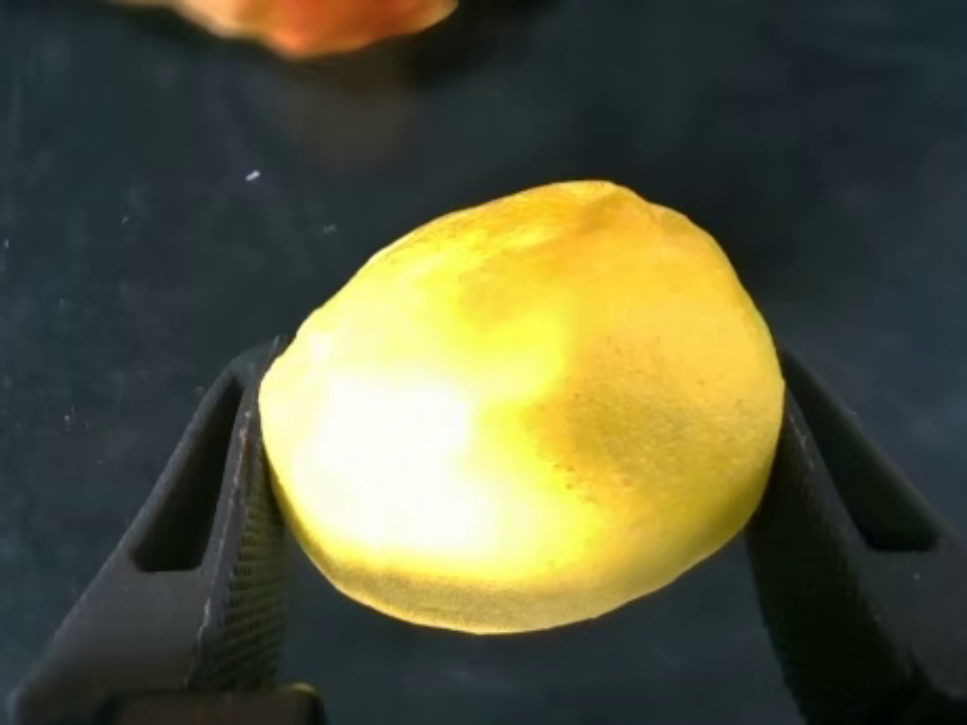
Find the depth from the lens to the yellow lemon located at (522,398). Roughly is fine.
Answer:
Maybe 8cm.
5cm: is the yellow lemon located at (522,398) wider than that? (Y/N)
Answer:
Y
